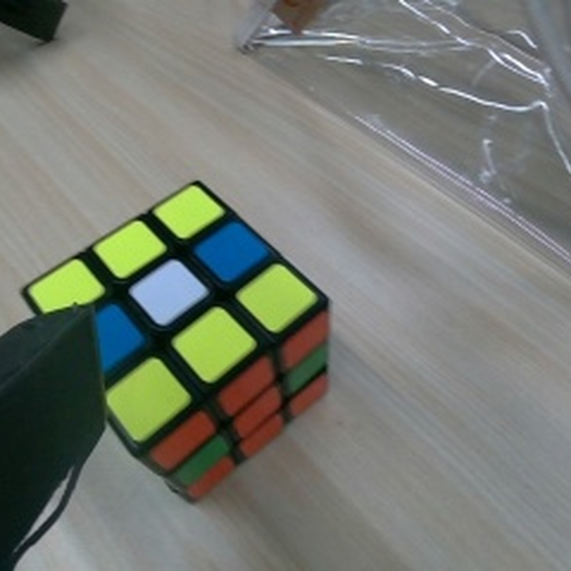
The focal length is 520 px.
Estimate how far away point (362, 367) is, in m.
0.18
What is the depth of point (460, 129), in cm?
23.6
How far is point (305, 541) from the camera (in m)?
0.15
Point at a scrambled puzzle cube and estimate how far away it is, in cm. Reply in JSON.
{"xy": [210, 310], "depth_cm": 12.2}
